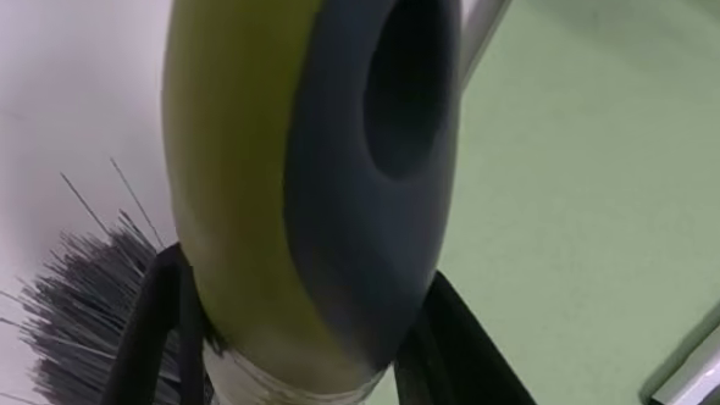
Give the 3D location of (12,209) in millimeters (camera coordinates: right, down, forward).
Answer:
(-135, 2, 292)

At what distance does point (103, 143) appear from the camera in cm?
30.1

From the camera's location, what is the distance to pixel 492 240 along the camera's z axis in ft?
1.148

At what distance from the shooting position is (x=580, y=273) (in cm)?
36.3

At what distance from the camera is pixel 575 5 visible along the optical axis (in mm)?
351

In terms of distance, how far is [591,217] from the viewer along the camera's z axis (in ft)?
1.189

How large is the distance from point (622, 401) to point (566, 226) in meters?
0.089

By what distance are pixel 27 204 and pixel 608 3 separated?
0.250 metres

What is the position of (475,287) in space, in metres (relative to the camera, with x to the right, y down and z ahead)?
(0.048, 0.037, 0.349)

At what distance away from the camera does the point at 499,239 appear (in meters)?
0.351

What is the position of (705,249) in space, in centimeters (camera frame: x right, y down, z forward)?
(15.3, 2.3, 38.0)

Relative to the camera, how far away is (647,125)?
366 mm

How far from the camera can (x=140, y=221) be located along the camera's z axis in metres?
0.307

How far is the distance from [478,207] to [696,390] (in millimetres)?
130

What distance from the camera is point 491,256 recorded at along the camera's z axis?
35.0 cm

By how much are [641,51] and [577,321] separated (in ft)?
0.384
